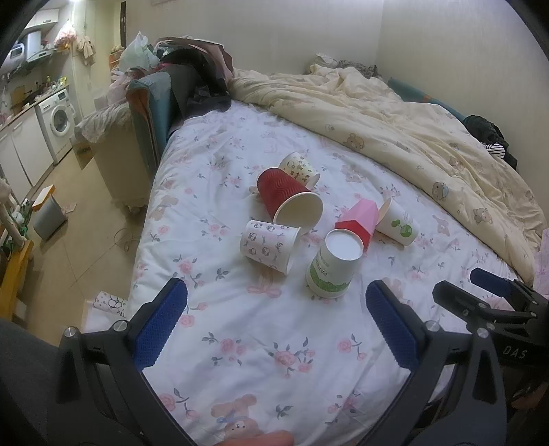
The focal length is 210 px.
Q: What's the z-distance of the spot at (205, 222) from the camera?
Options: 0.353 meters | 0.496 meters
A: 0.353 meters
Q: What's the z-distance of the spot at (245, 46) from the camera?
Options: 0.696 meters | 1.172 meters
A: 1.172 meters
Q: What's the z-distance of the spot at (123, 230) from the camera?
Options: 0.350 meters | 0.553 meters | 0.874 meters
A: 0.874 meters
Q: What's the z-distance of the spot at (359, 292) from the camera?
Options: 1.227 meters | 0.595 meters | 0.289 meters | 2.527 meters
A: 0.289 meters
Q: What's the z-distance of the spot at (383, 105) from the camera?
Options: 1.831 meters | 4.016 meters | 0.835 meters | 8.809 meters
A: 0.835 meters
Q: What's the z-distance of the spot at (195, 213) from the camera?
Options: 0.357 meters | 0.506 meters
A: 0.357 meters
